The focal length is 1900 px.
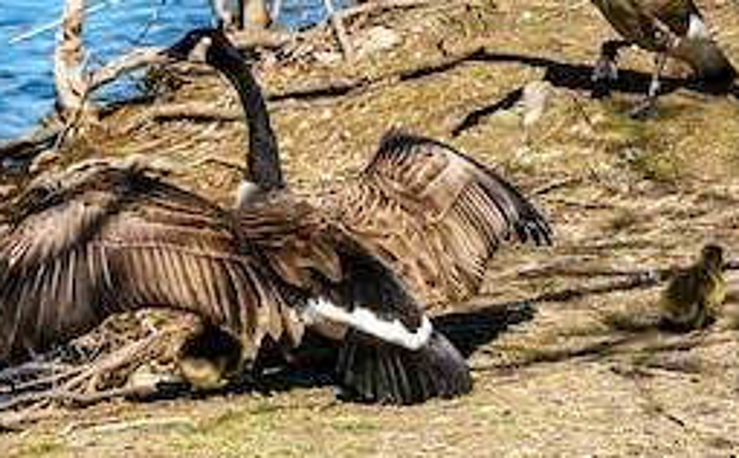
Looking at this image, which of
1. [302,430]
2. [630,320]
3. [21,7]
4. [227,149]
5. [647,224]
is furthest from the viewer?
[21,7]

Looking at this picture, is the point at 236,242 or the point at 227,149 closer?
the point at 236,242

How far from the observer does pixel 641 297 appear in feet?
24.6

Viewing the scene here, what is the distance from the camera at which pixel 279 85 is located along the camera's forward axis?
11241 mm

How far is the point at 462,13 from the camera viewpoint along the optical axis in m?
11.3

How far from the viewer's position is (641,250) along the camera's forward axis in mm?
8226

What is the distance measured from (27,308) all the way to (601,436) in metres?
1.80

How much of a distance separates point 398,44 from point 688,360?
5126 millimetres

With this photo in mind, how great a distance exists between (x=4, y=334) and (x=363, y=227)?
1.35 metres

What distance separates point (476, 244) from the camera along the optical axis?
22.1ft

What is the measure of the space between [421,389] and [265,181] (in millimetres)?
1273

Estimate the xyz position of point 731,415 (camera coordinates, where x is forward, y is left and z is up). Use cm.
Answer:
(580, -110, -57)

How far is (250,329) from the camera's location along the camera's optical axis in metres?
5.97

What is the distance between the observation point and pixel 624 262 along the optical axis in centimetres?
809

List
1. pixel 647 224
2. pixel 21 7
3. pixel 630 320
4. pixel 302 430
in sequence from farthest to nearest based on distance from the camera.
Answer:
1. pixel 21 7
2. pixel 647 224
3. pixel 630 320
4. pixel 302 430

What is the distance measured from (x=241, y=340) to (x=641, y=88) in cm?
427

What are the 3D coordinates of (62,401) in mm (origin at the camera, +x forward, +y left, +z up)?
(7058, 1140, -640)

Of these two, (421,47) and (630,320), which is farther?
(421,47)

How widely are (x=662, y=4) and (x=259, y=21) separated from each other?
3254mm

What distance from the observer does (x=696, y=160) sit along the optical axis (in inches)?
364

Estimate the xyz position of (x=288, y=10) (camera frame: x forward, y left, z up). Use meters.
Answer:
(14.65, 0.63, 1.69)

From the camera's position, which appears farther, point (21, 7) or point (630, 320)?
point (21, 7)

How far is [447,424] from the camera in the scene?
589 centimetres
